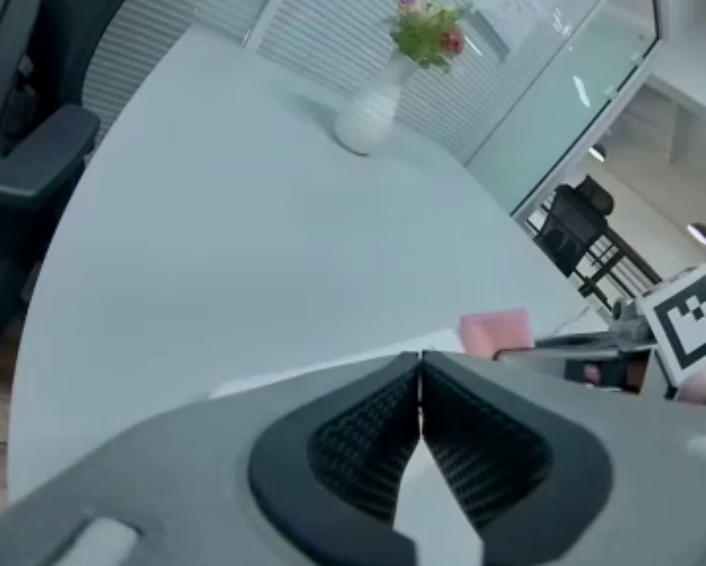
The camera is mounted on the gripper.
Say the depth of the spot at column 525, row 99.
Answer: It's about 115.1 cm away.
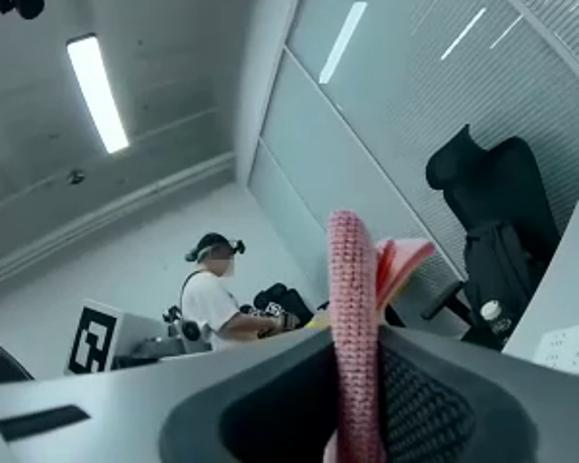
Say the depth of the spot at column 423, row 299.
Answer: It's about 206.4 cm away.
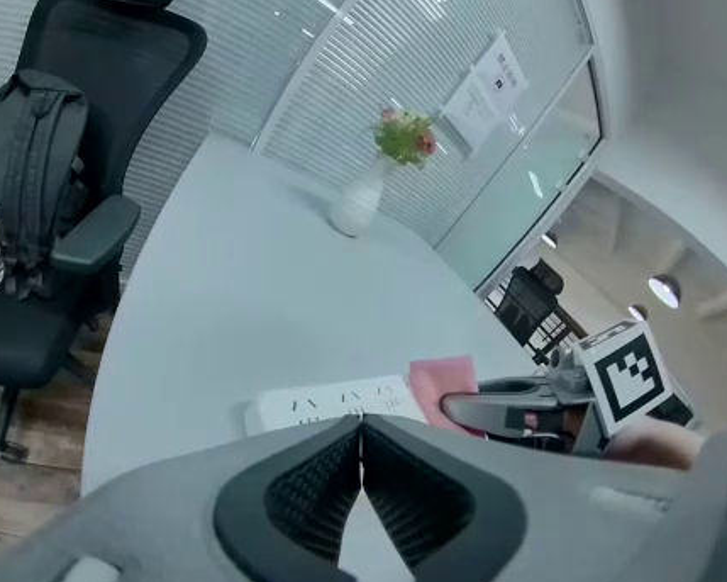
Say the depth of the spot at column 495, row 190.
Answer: It's about 147.9 cm away.
